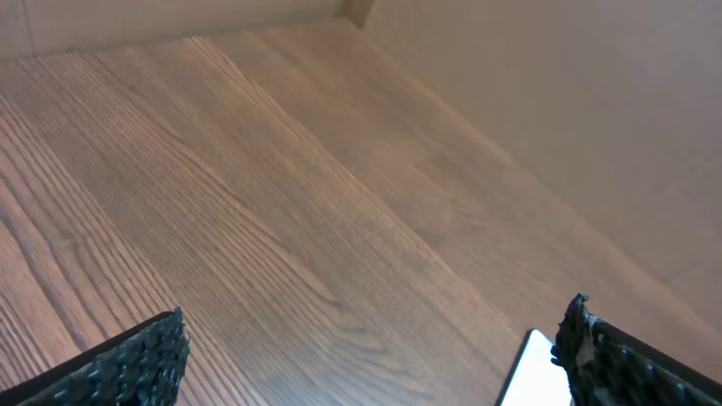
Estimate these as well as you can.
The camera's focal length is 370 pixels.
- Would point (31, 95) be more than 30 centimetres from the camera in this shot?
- yes
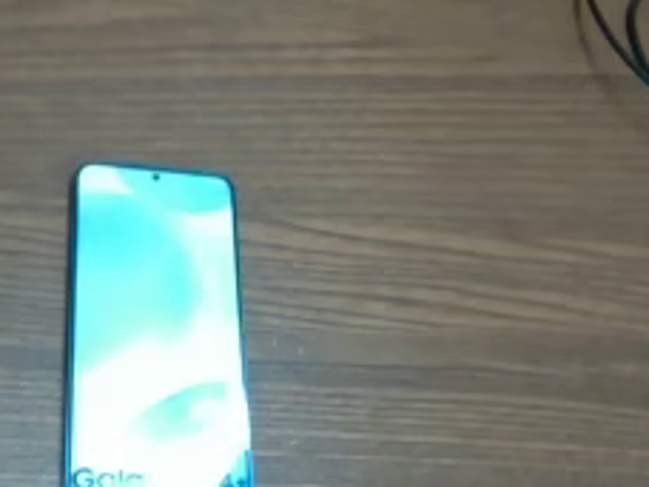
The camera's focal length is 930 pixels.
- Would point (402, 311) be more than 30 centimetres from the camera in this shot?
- yes
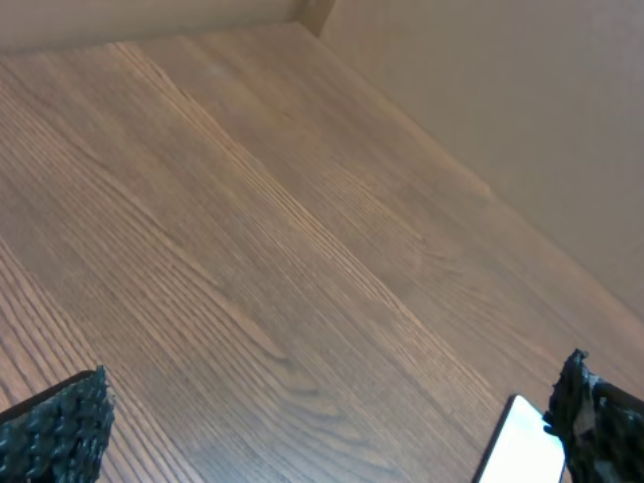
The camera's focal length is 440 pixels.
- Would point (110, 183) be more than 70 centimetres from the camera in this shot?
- no
